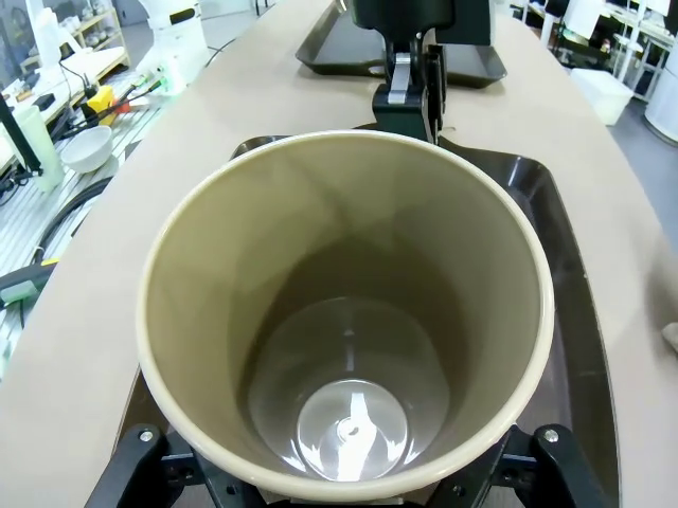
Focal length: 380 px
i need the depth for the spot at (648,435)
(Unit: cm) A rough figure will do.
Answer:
19 cm.
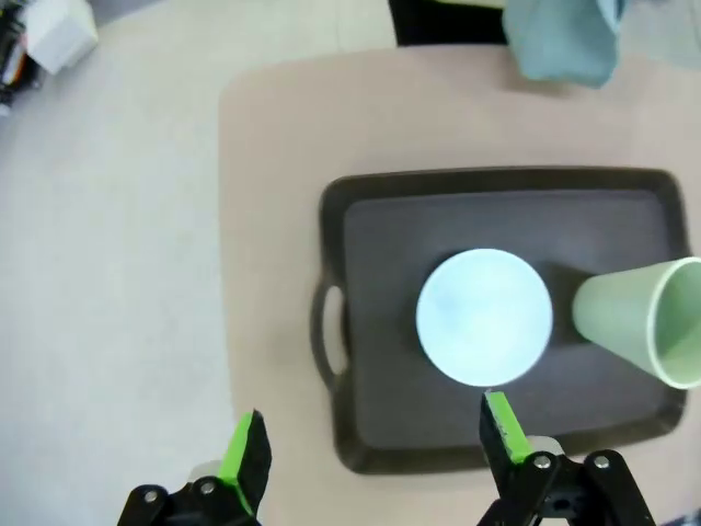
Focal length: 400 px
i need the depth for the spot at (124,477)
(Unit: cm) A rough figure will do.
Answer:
135 cm.
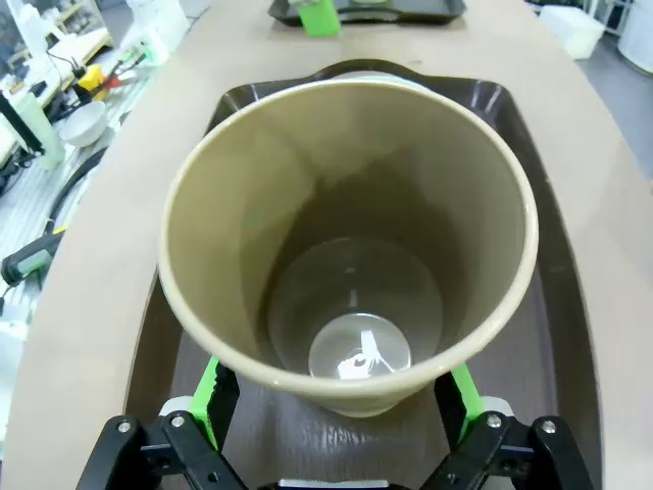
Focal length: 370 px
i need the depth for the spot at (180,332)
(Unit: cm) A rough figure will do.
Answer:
24 cm.
